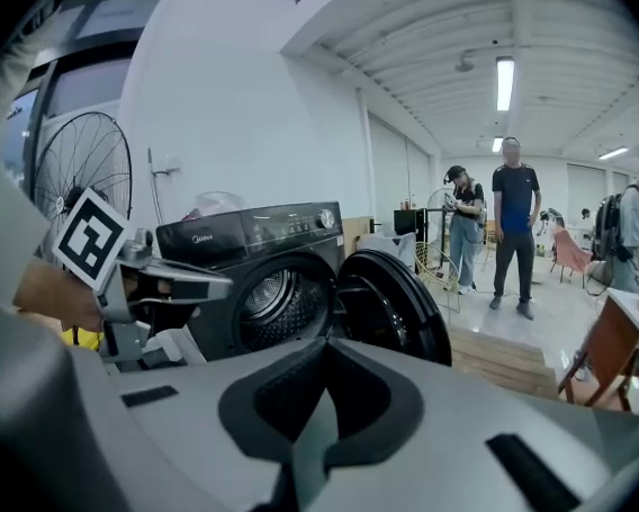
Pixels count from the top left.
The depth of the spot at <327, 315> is 65cm.
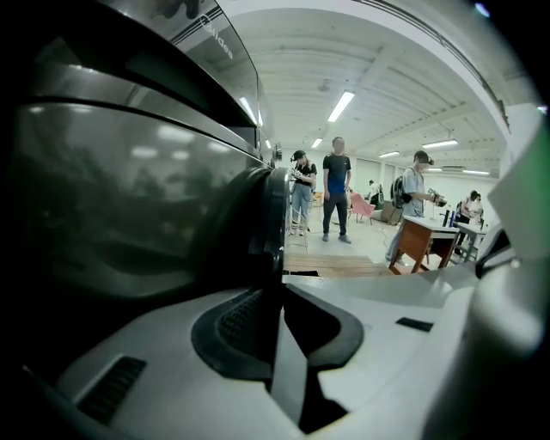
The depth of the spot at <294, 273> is 115cm.
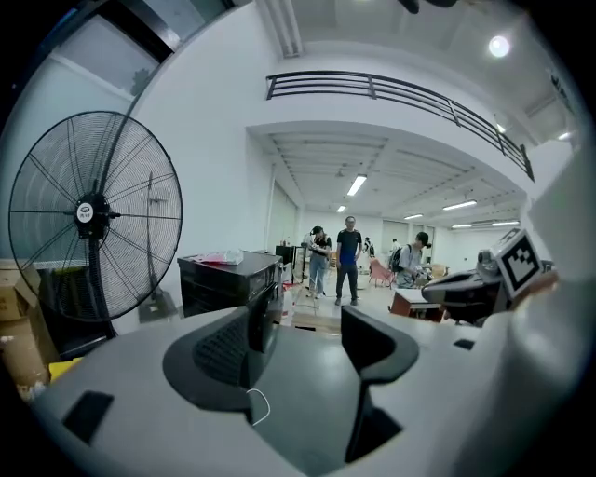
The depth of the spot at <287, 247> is 327cm.
